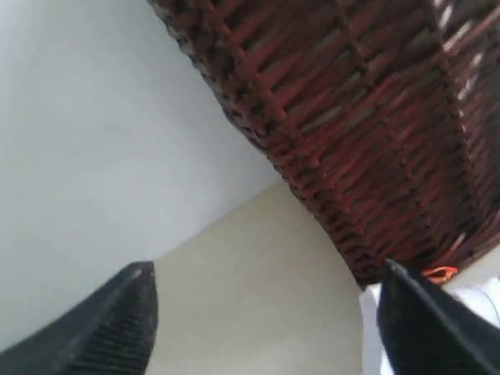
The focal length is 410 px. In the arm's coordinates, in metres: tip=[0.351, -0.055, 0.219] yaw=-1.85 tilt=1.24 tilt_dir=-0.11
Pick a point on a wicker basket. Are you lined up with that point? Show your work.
Wicker basket: pixel (387, 107)
Spot straight below the gripper: below the image
Error right in the image: about 0.053 m
Error up in the image: about 0.147 m
Image right, in the arm's axes = (cos(yaw), sin(yaw)) = (cos(-1.85), sin(-1.85)) = (-0.276, -0.961)
Image up, in the arm's axes = (-sin(yaw), cos(yaw)) = (0.961, -0.276)
Move = error right * image right + error up * image up = 0.053 * (-0.276, -0.961) + 0.147 * (0.961, -0.276) = (0.127, -0.092) m
Goal = tip + move = (0.351, -0.055) + (0.127, -0.092) = (0.478, -0.147) m
Length of the move = sqrt(0.127^2 + (-0.092)^2) = 0.157 m
Lined up (within 0.02 m)? 0.157 >= 0.02, so no
